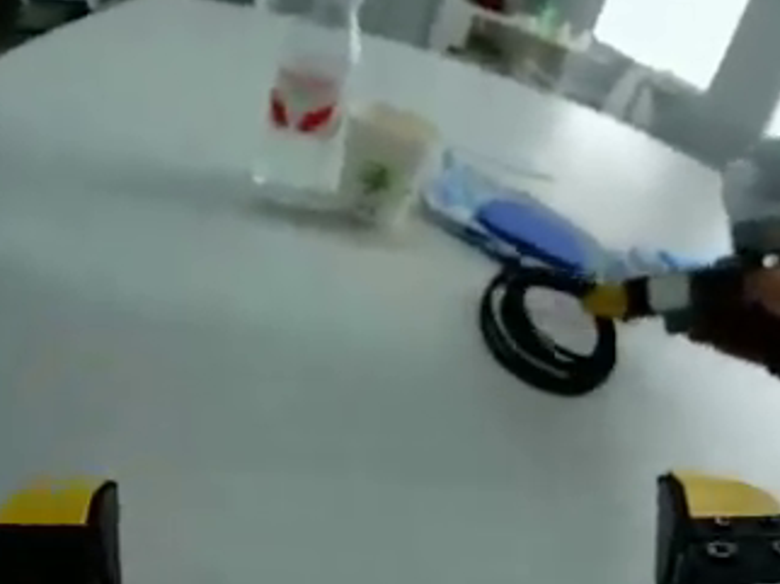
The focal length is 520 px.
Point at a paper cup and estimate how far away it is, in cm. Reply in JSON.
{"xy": [388, 144], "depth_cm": 35.2}
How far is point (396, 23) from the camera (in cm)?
133.1
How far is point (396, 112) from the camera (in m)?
0.39
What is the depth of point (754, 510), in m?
0.08
